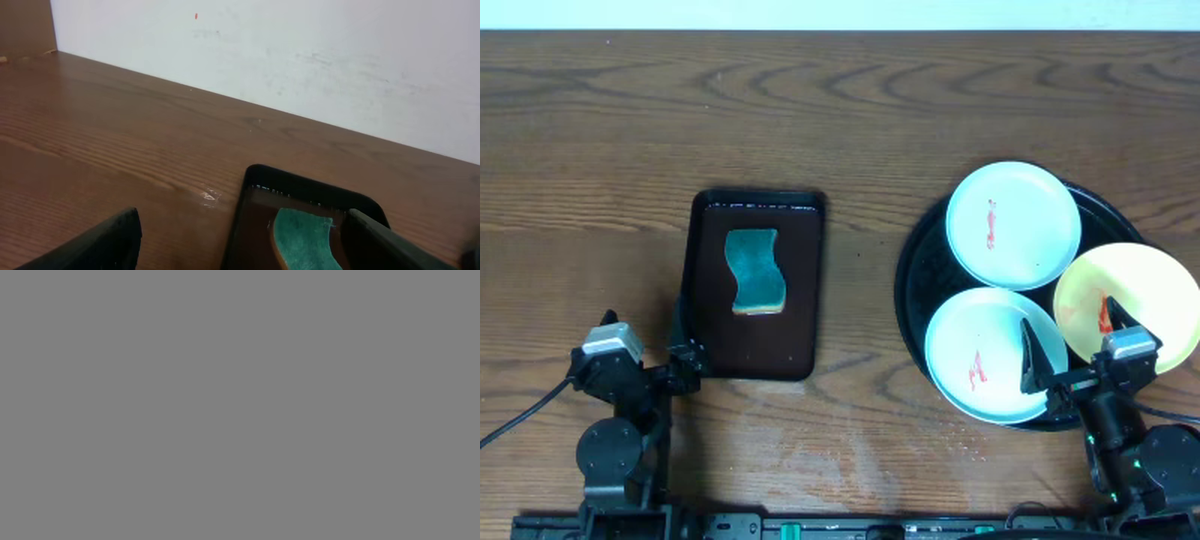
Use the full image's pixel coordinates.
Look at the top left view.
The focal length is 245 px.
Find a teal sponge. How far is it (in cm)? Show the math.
Pixel: (304, 236)
Edges: (274, 239), (329, 239)
Apparent size = 329 - 274 = 55 px
Real size ≈ 6.4 cm
Depth = focal length · real size / apparent size = 245 · 6.4 / 55 = 28.5 cm
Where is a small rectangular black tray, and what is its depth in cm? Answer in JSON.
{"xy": [315, 188], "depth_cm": 33.9}
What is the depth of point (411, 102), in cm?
56.6
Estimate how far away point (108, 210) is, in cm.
27.4
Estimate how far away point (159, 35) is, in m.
0.568
